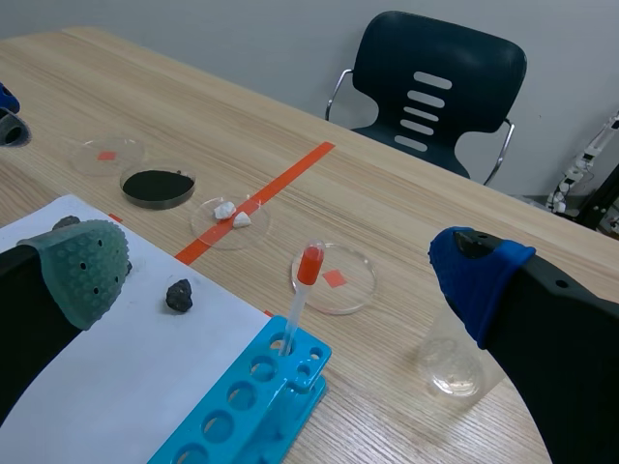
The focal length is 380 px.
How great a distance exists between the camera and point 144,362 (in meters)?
0.31

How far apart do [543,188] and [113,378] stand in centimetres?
192.3

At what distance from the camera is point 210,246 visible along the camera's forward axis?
1.349ft

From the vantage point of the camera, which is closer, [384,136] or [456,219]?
[456,219]

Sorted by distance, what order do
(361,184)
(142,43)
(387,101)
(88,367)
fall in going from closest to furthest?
(88,367) < (361,184) < (387,101) < (142,43)

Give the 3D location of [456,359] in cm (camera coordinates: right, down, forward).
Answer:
(10.8, 9.8, 28.7)

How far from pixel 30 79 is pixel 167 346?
572 millimetres

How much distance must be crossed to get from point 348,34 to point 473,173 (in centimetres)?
84.0

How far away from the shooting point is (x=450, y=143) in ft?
3.82

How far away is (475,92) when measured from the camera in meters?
1.00

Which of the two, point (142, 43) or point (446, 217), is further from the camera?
point (142, 43)

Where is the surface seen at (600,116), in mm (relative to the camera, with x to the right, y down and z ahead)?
(1113, -445, 1460)

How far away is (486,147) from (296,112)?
3.769 feet

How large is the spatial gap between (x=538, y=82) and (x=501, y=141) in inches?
9.49

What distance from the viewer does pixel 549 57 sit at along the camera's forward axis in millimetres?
1325

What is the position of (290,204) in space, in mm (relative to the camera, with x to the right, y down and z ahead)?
(-32, -33, 480)

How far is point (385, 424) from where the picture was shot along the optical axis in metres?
0.30

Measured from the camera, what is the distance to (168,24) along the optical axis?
1214 mm

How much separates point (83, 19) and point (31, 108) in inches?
37.32

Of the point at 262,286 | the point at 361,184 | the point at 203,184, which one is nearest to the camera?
the point at 262,286

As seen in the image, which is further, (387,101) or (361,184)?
(387,101)

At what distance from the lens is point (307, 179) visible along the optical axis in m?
0.52

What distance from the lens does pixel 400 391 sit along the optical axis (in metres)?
0.32
